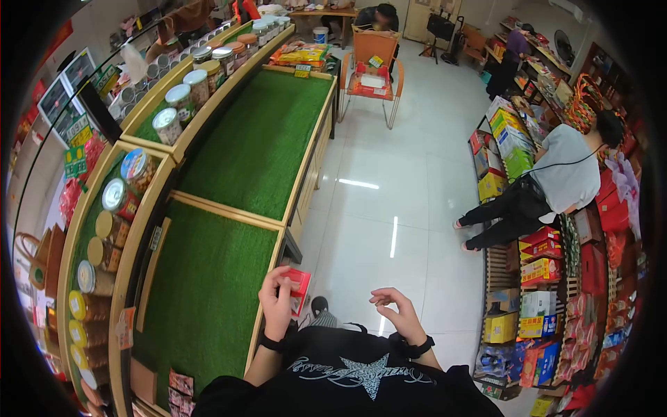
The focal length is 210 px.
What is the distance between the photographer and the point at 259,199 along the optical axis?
924 mm

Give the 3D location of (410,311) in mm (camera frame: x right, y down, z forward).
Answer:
(154, 209, 358)

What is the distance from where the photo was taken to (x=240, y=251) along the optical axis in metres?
0.81

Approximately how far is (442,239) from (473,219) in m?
0.31

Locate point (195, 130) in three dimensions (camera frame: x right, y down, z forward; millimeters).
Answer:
(-452, -245, 573)

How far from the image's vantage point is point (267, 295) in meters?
0.34

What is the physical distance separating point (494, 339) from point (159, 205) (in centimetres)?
219.3

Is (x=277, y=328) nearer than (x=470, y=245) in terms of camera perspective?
Yes

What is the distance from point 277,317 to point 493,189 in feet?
6.46

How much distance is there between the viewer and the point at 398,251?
3.89 metres

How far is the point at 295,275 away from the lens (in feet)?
3.25

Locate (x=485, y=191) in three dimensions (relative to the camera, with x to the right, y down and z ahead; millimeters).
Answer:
(1392, -113, 1559)

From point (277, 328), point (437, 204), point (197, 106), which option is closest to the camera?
point (277, 328)

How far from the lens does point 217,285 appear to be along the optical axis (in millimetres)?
741

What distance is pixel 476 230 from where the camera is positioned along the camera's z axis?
1.60 meters

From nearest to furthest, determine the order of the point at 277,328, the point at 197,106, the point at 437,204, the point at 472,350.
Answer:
the point at 277,328, the point at 197,106, the point at 472,350, the point at 437,204

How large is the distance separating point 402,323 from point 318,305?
1.06 meters

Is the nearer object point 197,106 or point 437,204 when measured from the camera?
point 197,106

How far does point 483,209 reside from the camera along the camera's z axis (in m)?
1.15

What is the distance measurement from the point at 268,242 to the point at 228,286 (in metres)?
0.26

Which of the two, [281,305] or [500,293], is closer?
[281,305]

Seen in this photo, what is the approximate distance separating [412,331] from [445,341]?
139.0cm

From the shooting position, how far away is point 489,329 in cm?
102.8
